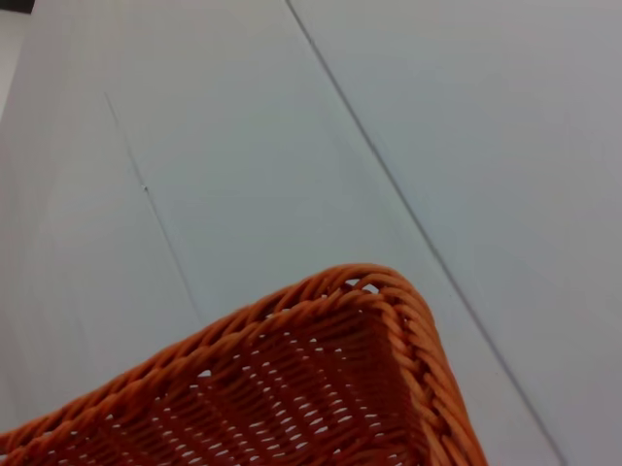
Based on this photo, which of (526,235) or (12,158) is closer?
(526,235)

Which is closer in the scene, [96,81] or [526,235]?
[526,235]

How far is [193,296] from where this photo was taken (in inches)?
29.75

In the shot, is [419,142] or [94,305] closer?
[419,142]

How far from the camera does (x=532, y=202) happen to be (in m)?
0.471

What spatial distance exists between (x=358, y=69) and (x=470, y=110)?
0.442ft

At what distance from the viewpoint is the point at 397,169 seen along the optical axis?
558mm

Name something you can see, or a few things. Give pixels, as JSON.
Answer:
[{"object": "orange basket", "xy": [321, 387]}]

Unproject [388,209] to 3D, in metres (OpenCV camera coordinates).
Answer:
(0.068, -0.024, 0.564)

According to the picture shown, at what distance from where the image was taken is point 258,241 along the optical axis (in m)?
0.677

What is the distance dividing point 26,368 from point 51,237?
0.855ft

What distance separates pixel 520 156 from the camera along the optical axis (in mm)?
475

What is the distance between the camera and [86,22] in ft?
3.149

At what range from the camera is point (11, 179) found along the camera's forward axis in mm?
1151

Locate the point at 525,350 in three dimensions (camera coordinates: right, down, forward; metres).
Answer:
(0.168, 0.095, 0.480)

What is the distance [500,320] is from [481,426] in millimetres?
92

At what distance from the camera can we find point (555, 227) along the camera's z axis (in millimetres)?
460

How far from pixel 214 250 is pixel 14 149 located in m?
0.641
